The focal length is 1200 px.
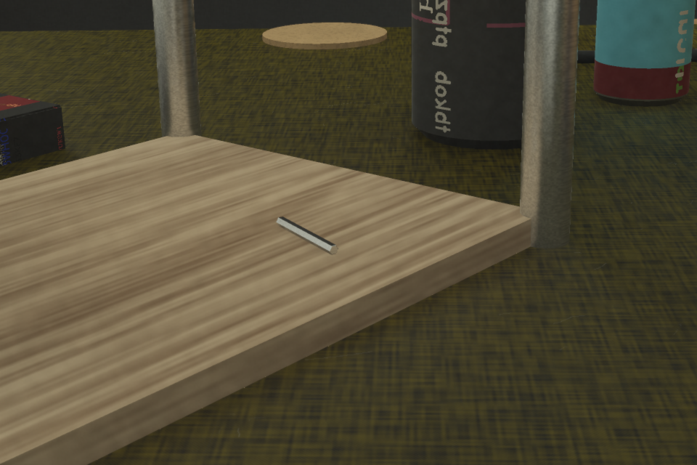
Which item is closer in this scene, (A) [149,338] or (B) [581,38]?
(A) [149,338]

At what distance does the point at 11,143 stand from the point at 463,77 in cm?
21.9

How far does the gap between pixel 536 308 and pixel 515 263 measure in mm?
43

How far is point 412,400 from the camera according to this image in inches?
13.25

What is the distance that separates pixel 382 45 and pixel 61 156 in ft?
1.087

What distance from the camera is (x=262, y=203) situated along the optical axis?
47.5cm

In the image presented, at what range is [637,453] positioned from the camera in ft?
1.005

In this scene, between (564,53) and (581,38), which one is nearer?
(564,53)

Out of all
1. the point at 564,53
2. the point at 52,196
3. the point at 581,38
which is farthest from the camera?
the point at 581,38

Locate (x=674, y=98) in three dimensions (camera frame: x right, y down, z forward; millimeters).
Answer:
(180, -74, 664)

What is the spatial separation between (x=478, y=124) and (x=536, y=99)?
0.143 m

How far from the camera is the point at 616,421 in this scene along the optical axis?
1.060 feet

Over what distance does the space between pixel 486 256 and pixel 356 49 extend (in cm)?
43.8

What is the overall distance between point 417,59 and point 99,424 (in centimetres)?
33.2

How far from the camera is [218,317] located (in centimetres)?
36.7

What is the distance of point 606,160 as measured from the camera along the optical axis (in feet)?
1.851

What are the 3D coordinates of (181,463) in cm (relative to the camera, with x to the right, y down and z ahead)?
(-4.3, 5.9, 30.6)

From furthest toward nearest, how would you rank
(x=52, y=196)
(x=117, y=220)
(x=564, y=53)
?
(x=52, y=196) → (x=117, y=220) → (x=564, y=53)

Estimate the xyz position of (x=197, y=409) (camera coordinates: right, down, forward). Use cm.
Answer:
(-4.2, 4.9, 33.3)

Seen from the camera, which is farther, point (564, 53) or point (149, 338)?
point (564, 53)

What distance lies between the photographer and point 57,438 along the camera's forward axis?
29.7 cm

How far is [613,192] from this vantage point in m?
0.518

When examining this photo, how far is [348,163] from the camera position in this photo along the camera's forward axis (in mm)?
569
